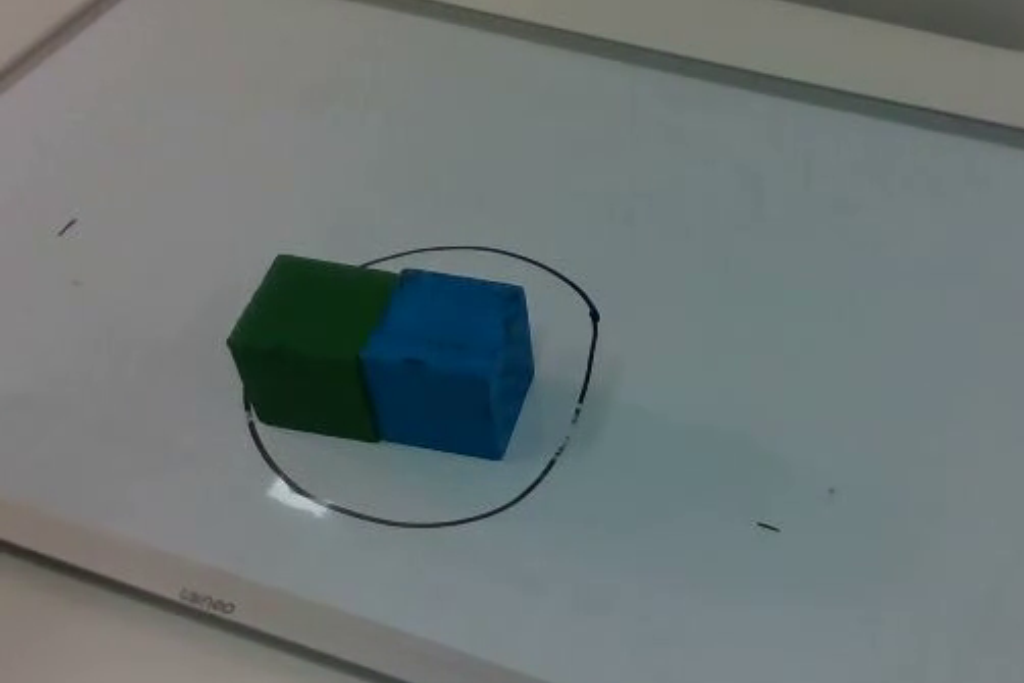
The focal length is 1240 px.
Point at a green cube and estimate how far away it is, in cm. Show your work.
Pixel: (296, 339)
Endpoints: (296, 430), (324, 261)
Apparent size = sqrt((324 - 296)^2 + (430 - 261)^2) = 171 px
True size: about 6.8 cm
Distance from the camera = focal length * true size / apparent size = 1240 * 6.8 / 171 = 49.3 cm
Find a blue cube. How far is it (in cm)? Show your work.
Pixel: (445, 357)
Endpoints: (433, 447), (461, 278)
Apparent size = sqrt((461 - 433)^2 + (447 - 278)^2) = 171 px
True size: about 6.7 cm
Distance from the camera = focal length * true size / apparent size = 1240 * 6.7 / 171 = 48.6 cm
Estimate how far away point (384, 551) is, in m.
0.46
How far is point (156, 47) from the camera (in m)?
0.68
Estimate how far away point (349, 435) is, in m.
0.49
